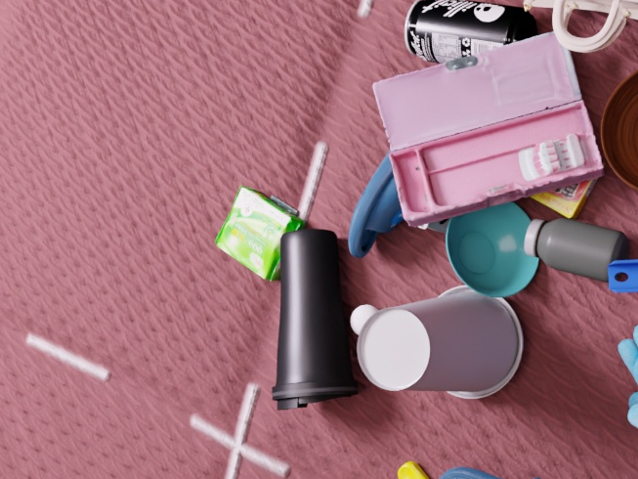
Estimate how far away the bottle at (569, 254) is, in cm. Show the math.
Opposite edges: (526, 230), (627, 256)
Actual span across the view ≈ 11.7 cm
Span in the image = √((627 − 526)² + (256 − 230)²) = 104 px
Focal length ≈ 900 px
Depth = focal length × actual span ÷ span in the image = 900 × 11.7 ÷ 104 = 101.2 cm
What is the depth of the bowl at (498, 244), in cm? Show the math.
Opposite edges: (497, 205), (497, 297)
Actual span across the view ≈ 10.9 cm
Span in the image = 297 − 205 = 92 px
Depth = focal length × actual span ÷ span in the image = 900 × 10.9 ÷ 92 = 106.6 cm
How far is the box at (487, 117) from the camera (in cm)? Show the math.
Opposite edges: (389, 159), (586, 105)
Actual span across the view ≈ 23.2 cm
Span in the image = √((586 − 389)² + (159 − 105)²) = 204 px
Depth = focal length × actual span ÷ span in the image = 900 × 23.2 ÷ 204 = 102.4 cm
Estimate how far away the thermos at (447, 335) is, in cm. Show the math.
Opposite edges: (356, 342), (523, 342)
Actual span across the view ≈ 18.3 cm
Span in the image = 523 − 356 = 167 px
Depth = focal length × actual span ÷ span in the image = 900 × 18.3 ÷ 167 = 98.6 cm
